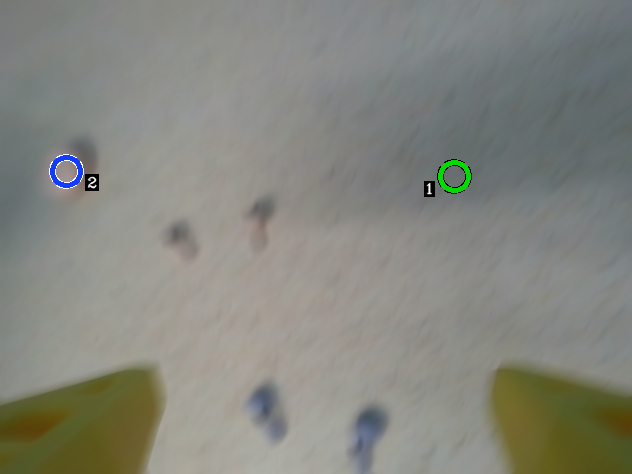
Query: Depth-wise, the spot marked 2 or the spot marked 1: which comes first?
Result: the spot marked 1
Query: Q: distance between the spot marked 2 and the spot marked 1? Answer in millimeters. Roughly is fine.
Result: 318mm
